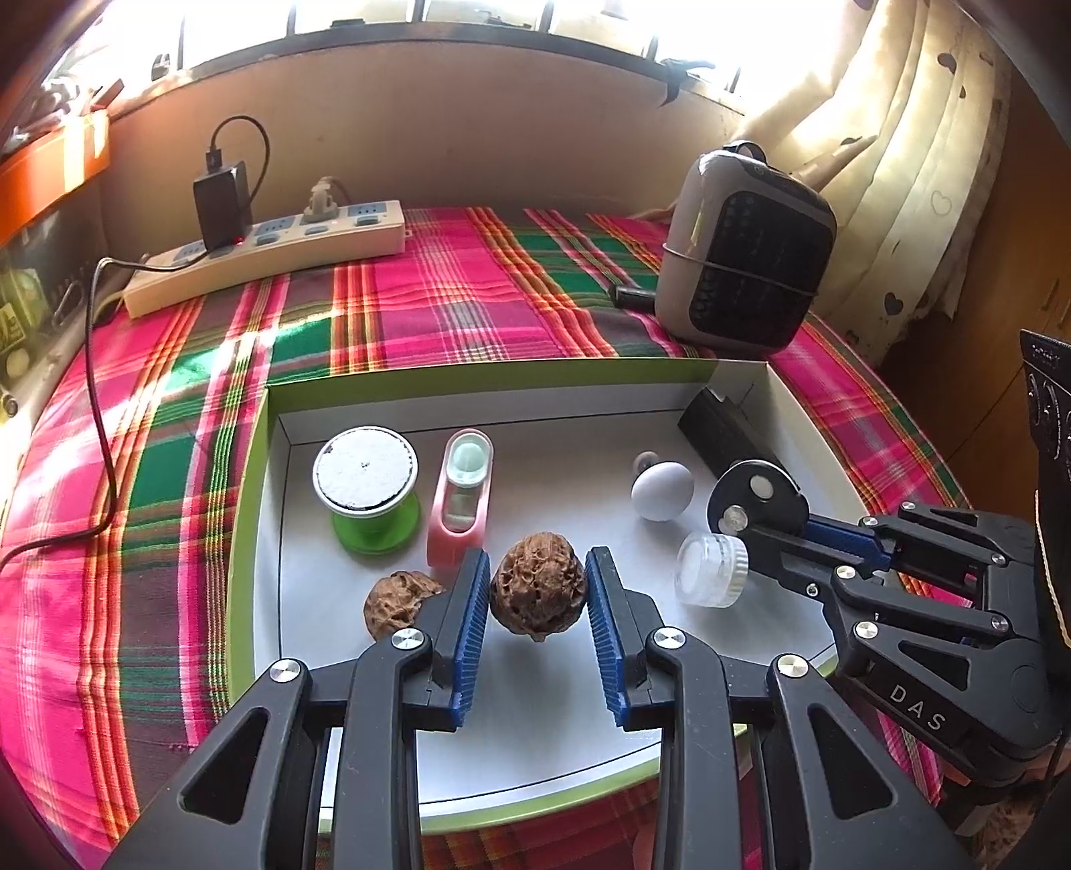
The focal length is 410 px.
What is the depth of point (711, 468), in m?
0.18
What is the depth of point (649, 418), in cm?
20.0
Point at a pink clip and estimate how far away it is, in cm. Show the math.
Position in the image: (459, 508)
Opposite edges: (435, 496), (487, 503)
Apparent span = sqrt((487 - 435)**2 + (503 - 496)**2) = 52 px
Physical span ~ 1.7 cm
Depth = focal length * physical span / apparent span = 410 * 1.7 / 52 = 13.4 cm
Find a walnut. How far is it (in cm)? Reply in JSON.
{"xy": [541, 584], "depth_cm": 10.4}
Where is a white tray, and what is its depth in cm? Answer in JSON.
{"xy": [537, 744], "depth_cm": 10.5}
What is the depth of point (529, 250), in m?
0.32
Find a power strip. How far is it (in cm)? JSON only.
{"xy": [366, 231], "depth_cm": 25.8}
